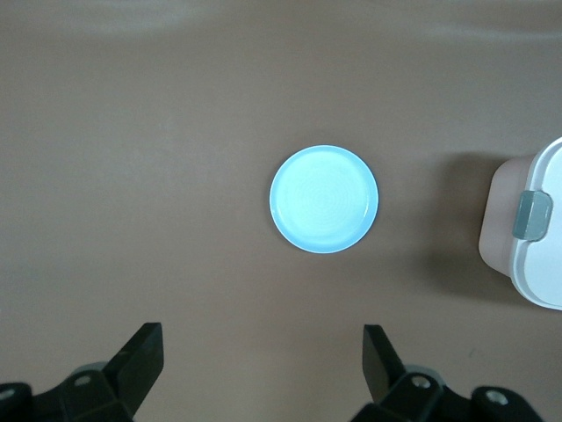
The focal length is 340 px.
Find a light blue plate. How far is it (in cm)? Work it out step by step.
Location: (325, 192)
Edge pixels: (270, 199), (378, 199)
Span in the image = 378 − 270 = 108 px
True span ≈ 18.7 cm
Distance = focal length × true span / span in the image = 340 × 18.7 / 108 = 58.9 cm
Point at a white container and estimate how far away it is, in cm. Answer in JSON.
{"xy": [522, 226], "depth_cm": 44.8}
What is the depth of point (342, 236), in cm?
60.2
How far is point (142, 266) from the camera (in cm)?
62.4
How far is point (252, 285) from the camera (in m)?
0.622
